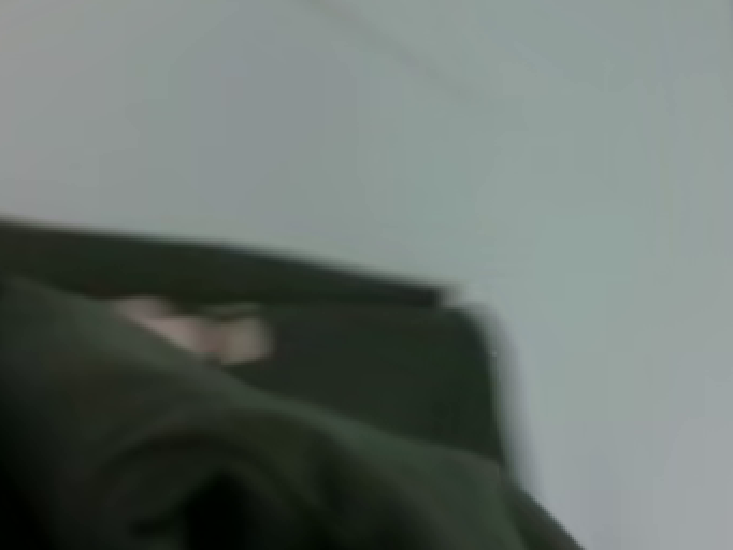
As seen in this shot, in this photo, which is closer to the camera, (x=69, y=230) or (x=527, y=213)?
(x=69, y=230)

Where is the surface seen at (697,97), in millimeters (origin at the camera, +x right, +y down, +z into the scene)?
(202, -109, 801)

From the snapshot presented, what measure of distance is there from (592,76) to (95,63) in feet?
1.17

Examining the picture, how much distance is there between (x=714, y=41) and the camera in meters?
0.85

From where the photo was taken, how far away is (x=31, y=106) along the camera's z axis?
35.3cm

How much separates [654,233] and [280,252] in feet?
1.05

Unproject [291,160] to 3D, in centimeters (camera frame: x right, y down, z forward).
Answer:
(-2.6, -3.9, 44.3)

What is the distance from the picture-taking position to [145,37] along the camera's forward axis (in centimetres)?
39.8

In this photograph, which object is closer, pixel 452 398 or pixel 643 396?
pixel 452 398

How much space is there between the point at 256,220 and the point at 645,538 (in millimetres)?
269

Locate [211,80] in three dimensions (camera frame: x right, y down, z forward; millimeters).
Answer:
(-50, -63, 419)

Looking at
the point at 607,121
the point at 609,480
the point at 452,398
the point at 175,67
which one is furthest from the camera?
the point at 607,121

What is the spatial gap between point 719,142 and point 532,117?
25.1cm

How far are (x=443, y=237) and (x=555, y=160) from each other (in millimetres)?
123

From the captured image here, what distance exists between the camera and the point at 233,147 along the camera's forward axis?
419 millimetres

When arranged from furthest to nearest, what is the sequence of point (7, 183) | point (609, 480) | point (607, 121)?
point (607, 121) → point (609, 480) → point (7, 183)

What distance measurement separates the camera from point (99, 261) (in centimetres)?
35.7

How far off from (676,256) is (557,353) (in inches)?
6.70

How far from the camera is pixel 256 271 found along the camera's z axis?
411 millimetres

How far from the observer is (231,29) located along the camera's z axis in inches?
17.08

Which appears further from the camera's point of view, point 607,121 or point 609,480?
point 607,121

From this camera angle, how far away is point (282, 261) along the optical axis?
423mm

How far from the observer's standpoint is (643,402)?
2.053 feet
